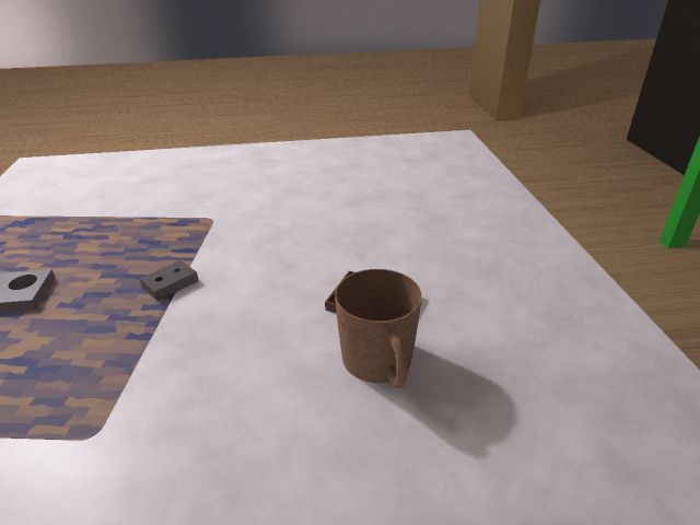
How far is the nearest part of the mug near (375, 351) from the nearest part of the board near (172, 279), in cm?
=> 23.8 centimeters
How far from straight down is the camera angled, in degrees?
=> 56°
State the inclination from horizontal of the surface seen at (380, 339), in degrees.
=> 87°
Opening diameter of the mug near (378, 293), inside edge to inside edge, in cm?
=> 8.5 centimeters
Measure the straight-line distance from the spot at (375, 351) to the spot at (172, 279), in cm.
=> 31.5 centimeters
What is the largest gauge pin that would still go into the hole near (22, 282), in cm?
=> 3.4 centimeters
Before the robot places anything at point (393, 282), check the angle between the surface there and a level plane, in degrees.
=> 88°
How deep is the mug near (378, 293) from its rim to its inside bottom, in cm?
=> 8.7 centimeters
